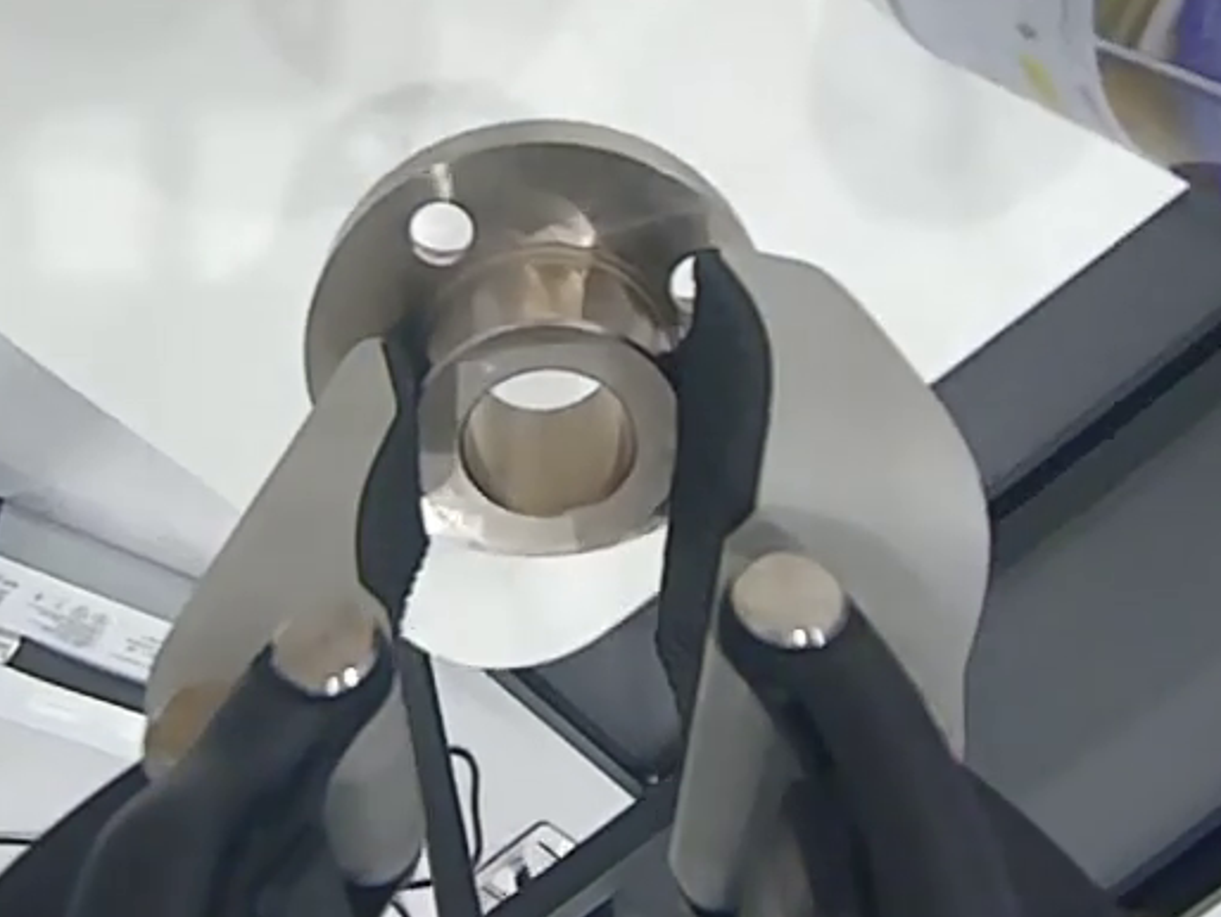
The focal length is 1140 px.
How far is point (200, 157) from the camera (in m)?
0.186
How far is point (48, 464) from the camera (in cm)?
85.0
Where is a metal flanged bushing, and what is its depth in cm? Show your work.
Location: (519, 248)
Edge pixels: (450, 535), (570, 125)
Size in pixels = √((570 − 450)² + (535 − 125)²) = 427 px
Actual size ≈ 5.0 cm
Depth = focal length × actual size ÷ size in pixels = 1140 × 5.0 ÷ 427 = 13.3 cm
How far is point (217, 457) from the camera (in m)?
0.214
